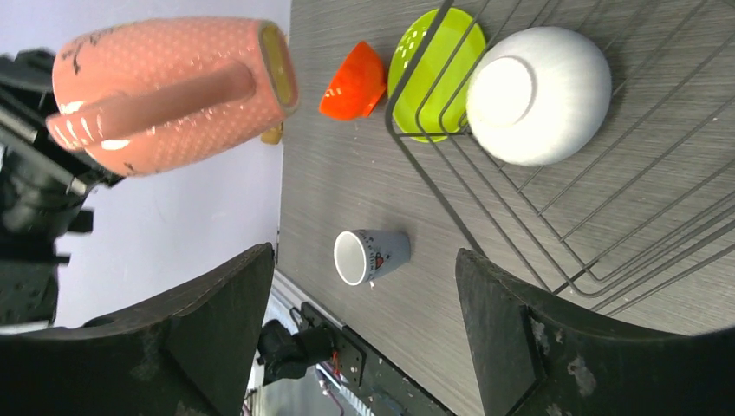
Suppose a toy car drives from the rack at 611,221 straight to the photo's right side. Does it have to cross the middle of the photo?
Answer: no
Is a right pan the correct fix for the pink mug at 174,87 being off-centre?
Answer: no
